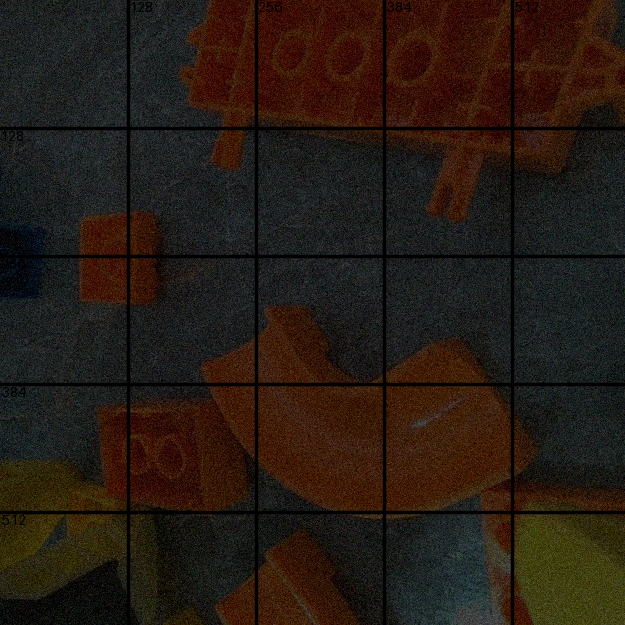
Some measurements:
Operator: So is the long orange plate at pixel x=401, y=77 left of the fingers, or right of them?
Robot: Right.
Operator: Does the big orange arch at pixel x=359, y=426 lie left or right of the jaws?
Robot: Right.
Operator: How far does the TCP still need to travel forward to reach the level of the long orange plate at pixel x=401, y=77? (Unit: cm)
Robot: Around 6.0 centimeters.
